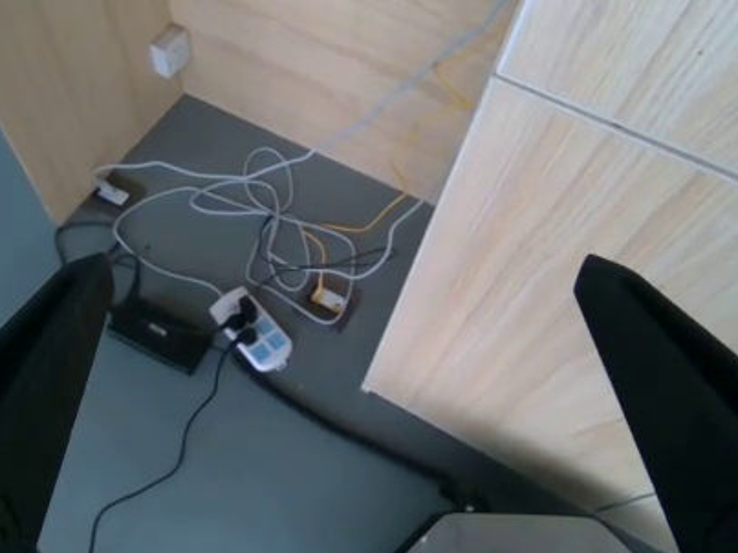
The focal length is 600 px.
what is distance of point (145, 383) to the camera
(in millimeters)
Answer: 1051 mm
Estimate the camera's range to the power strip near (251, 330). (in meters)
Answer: 1.104 m
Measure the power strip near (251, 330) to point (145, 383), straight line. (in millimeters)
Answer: 211 mm
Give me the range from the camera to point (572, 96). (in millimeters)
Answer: 475 mm
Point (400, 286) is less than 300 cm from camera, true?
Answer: yes
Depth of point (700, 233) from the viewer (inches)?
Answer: 20.5 in
